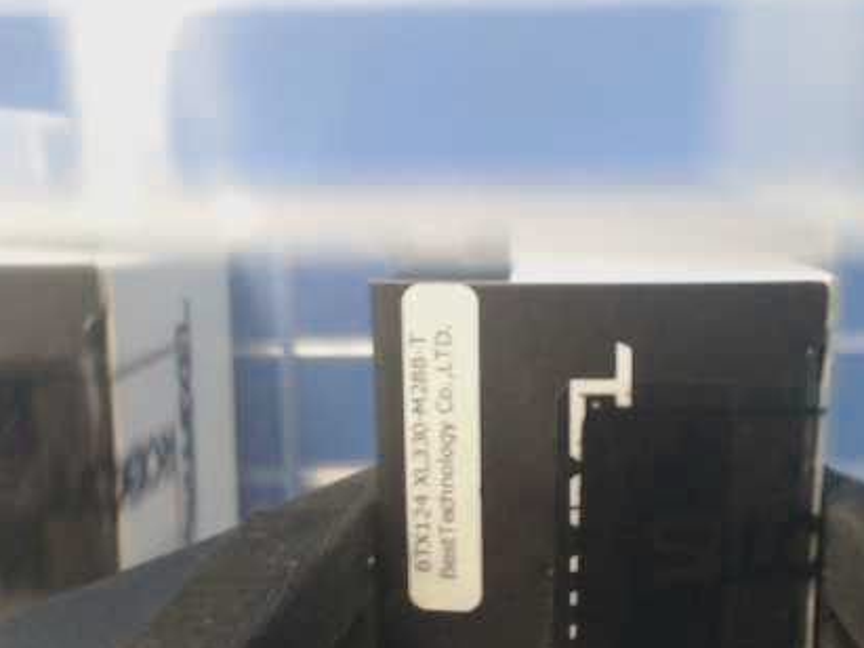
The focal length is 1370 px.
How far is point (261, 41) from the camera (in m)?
0.217
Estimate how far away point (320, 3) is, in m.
0.215
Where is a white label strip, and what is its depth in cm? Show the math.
Position in the image: (442, 444)
Opposite edges: (440, 282), (443, 610)
Size in the image = sqrt((443 - 440)^2 + (610 - 282)^2) = 328 px
True size ≈ 3.4 cm
Depth = focal length * true size / size in the image = 1370 * 3.4 / 328 = 14.2 cm
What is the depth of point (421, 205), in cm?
22.1
